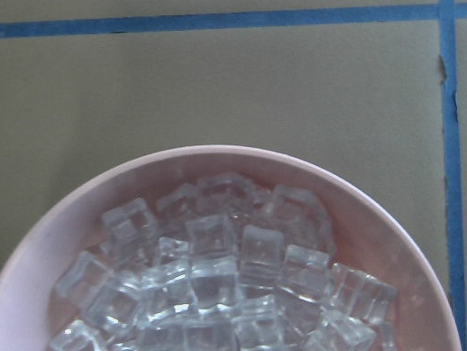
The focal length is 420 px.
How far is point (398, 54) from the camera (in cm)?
26.8
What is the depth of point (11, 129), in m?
0.274
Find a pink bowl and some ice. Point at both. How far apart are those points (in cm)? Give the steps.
Pink bowl: pixel (22, 316), depth ≈ 19.5 cm
Ice: pixel (360, 295), depth ≈ 20.6 cm
Gap in the image plane ≈ 16.2 cm
Depth gap = 20.6 - 19.5 = 1.1 cm
Distance = sqrt(gap in the image plane^2 + depth gap^2) = sqrt(16.2^2 + 1.1^2) = 16.2 cm
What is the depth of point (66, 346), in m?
0.218
